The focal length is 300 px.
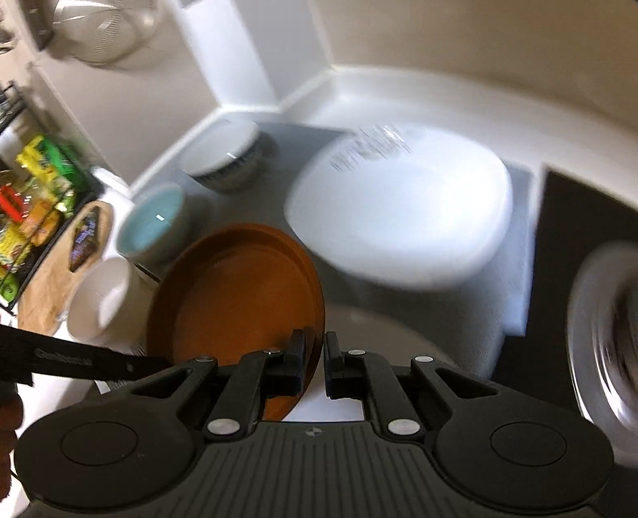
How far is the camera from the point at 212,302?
0.181 metres

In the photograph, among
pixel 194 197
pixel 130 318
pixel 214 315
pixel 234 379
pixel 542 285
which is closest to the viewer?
pixel 234 379

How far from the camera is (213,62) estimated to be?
391mm

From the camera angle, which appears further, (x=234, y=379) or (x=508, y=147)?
(x=508, y=147)

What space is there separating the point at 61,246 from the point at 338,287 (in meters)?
0.635

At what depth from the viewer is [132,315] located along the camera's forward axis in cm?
27.6

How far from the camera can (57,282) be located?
0.414m

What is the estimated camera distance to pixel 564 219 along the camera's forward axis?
232 millimetres

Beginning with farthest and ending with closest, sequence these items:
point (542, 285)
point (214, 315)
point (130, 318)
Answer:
point (130, 318) > point (542, 285) > point (214, 315)

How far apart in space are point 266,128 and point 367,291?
0.320 meters

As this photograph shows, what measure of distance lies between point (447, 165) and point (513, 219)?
0.098m

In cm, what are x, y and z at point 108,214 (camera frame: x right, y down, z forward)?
(-40.9, -9.0, 48.6)

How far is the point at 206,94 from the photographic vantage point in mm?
451

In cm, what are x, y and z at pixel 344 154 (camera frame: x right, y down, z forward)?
(3.0, -12.3, 34.5)

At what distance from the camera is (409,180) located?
0.314 m

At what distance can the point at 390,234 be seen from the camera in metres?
0.278

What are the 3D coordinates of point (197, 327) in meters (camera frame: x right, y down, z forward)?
(-0.077, 0.043, 0.178)

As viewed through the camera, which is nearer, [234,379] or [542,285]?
[234,379]

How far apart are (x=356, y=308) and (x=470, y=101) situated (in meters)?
0.342

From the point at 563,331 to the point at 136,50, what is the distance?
0.610 meters

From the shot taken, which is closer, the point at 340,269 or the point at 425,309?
the point at 425,309

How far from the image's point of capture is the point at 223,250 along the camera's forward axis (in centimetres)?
18.7

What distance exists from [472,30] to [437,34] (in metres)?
0.053
